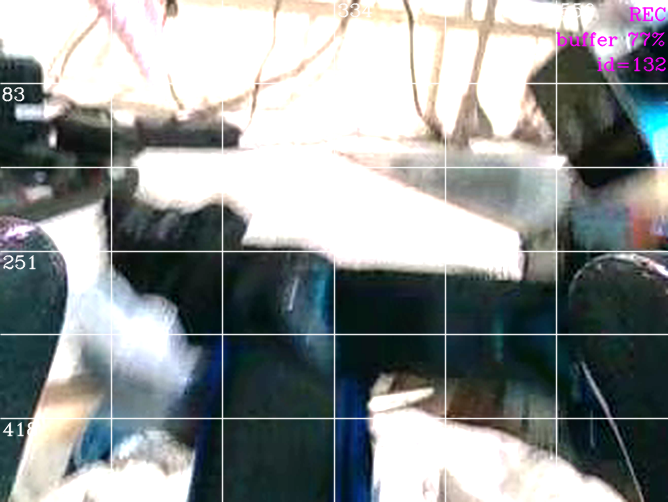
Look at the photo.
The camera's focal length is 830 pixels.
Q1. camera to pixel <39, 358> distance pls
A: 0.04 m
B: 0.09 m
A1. B

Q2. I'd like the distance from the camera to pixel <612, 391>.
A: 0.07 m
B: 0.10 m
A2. B

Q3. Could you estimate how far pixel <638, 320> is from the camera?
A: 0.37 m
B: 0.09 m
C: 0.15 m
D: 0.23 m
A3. B

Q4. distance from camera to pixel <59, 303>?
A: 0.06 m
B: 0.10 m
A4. B

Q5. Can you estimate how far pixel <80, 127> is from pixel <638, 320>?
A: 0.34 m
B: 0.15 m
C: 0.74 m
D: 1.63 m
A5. C

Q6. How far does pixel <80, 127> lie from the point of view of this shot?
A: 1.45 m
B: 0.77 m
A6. B

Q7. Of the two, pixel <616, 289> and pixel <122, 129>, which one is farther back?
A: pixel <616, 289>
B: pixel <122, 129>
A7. B

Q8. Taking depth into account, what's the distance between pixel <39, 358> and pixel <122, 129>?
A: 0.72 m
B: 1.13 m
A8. A

